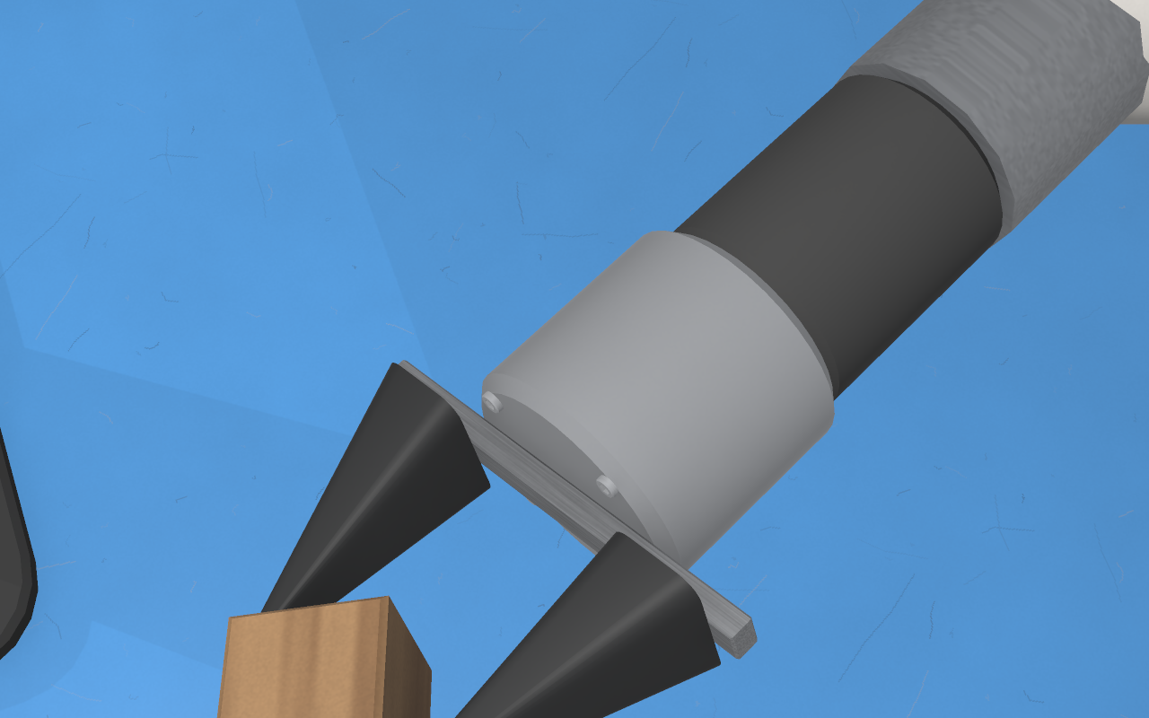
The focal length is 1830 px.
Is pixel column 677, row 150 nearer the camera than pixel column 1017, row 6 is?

Nope

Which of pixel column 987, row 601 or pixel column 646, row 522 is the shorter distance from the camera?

It looks like pixel column 646, row 522 is nearer.

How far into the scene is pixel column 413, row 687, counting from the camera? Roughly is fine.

About 14 inches.

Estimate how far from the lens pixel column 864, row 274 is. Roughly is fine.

The camera is 15 inches from pixel column 864, row 274.

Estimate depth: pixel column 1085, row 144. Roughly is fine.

Maybe 16 inches.

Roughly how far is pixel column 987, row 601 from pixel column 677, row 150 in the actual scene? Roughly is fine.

Around 6 inches, point to point.

